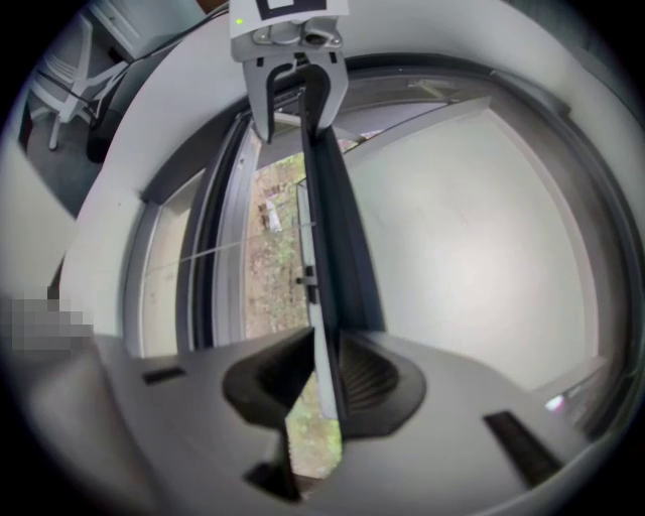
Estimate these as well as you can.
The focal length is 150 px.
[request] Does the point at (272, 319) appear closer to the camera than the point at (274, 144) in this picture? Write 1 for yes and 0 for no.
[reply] 0
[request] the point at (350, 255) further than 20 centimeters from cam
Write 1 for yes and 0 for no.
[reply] 0
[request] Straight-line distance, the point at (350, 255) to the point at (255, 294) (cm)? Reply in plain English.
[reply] ~161.4 centimeters
